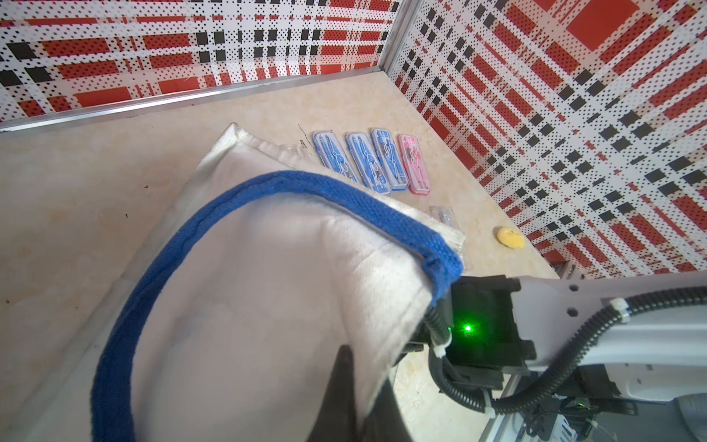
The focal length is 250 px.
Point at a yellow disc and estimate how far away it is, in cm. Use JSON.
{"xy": [512, 238], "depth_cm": 58.2}
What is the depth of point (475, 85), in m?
0.645
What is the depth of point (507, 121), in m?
0.627
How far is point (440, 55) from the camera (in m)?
0.676
